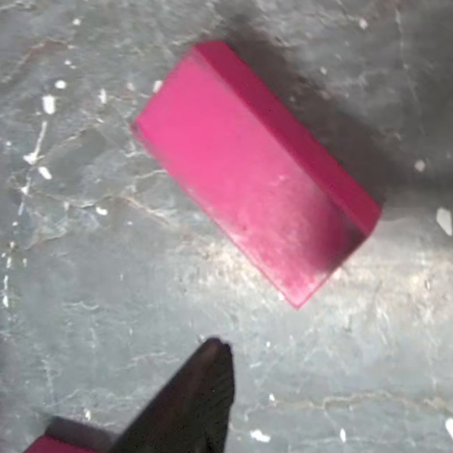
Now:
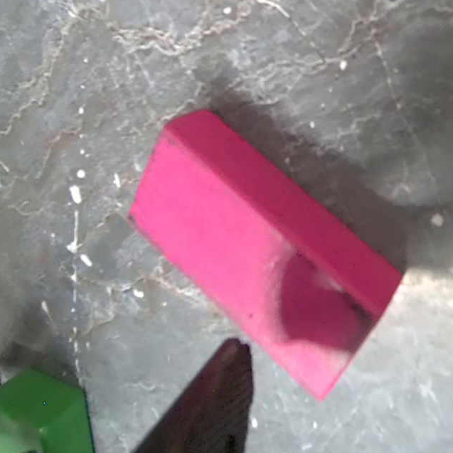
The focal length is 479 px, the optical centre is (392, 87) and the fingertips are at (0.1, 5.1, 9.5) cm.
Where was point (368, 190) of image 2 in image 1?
[364, 134]
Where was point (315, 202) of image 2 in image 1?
[313, 139]
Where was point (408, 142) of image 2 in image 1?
[408, 98]
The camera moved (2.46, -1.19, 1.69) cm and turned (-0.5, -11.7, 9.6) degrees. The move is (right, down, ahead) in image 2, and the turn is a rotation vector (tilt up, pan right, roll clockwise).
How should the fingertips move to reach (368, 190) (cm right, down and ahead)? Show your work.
Match in image 1: (364, 134)
Lens distortion: small
Corrected for the turn = (364, 134) rotated by (0.5, 11.7, -9.6) degrees = (470, 126)
Shift in x = 470 - 368 = 102 px
Pixels from centre = 470 - 392 = 78 px
Depth = (focal length * move right - pixels from centre * move ahead) / shift = (479 * 2.46 - 78 * 1.69) / 102 = (1178.34 - 131.82) / 102 = 1046.52 / 102 = 10.3 cm
Right of the camera = (x - centre x) * depth / focal length = (368 - 392) * 10.3 / 479 = -0.5 cm
Down from the camera = (y - centre y) * depth / focal length = (190 - 87) * 10.3 / 479 = 2.2 cm
From the fingertips = (right, down, depth) - fingertips = (-0.5, 2.2, 10.3) - (0.1, 5.1, 9.5) = (-0.6, -2.9, 0.8) cm
Would the fingertips close on that exact spot? no
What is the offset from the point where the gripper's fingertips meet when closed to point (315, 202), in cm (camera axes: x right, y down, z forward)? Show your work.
Match in image 1: (313, 139)
Lens distortion: small
Corrected for the turn = (313, 139) rotated by (0.5, 11.7, -9.6) degrees = (420, 138)
Shift in x = 420 - 315 = 105 px
Pixels from centre = 420 - 392 = 28 px
Depth = (focal length * move right - pixels from centre * move ahead) / shift = (479 * 2.46 - 28 * 1.69) / 105 = (1178.34 - 47.32) / 105 = 1131.02 / 105 = 10.8 cm
Right of the camera: about -1.7 cm
Down from the camera: about 2.4 cm
From the fingertips = (right, down, depth) - fingertips = (-1.7, 2.4, 10.8) - (0.1, 5.1, 9.5) = (-1.8, -2.7, 1.3) cm
Would the fingertips close on that exact spot? no
